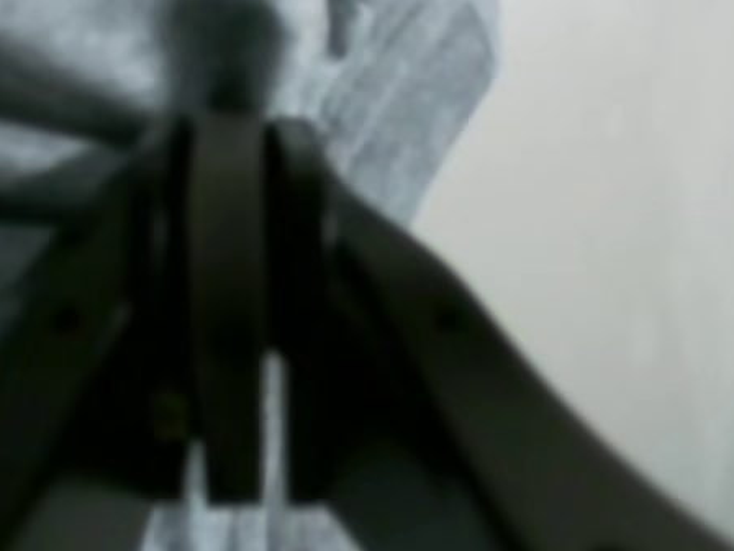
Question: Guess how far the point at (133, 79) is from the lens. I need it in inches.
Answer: Close to 4.2 inches.

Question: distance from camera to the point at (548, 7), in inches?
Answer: I'd estimate 7.7 inches.

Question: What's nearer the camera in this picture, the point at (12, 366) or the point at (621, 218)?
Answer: The point at (12, 366) is the nearer one.

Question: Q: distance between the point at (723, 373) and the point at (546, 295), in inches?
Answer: Approximately 3.4 inches.

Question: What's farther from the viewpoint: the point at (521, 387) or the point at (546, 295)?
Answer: The point at (546, 295) sits farther back.

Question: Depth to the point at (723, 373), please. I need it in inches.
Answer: The depth is 10.5 inches.

